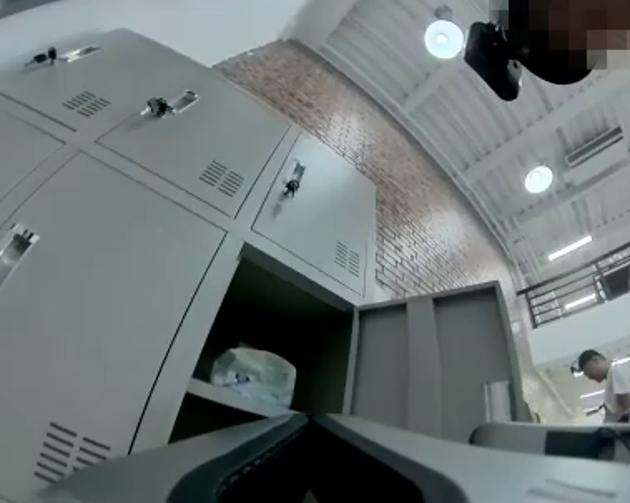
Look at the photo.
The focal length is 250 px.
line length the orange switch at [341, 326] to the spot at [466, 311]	orange switch not found
